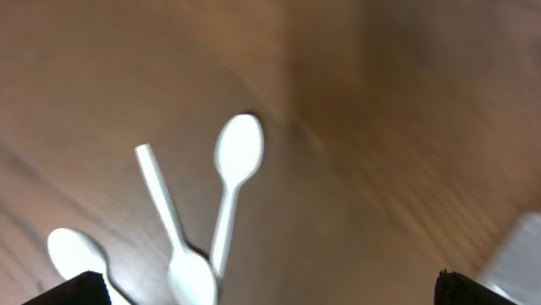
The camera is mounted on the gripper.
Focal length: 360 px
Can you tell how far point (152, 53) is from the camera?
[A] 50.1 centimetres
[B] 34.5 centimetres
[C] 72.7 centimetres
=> B
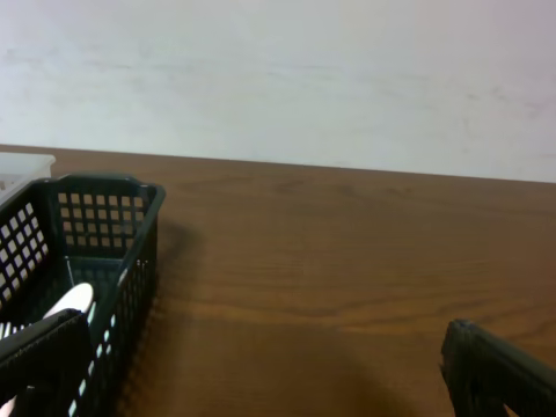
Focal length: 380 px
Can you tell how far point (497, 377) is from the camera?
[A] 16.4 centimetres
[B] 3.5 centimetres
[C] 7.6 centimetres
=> C
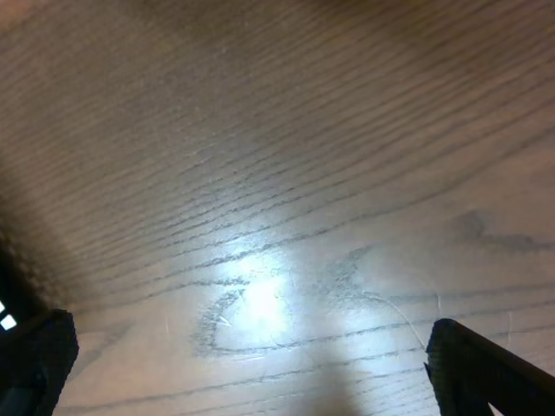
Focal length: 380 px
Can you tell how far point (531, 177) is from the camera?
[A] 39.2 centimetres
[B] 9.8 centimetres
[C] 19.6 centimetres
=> C
